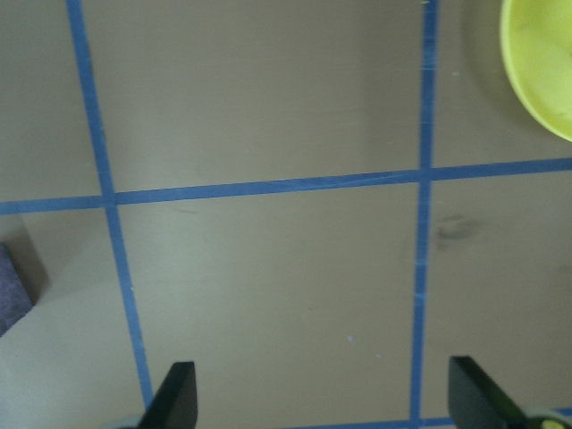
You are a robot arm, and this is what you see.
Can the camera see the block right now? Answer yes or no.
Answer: yes
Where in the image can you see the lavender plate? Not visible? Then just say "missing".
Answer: missing
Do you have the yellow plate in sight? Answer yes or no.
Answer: yes
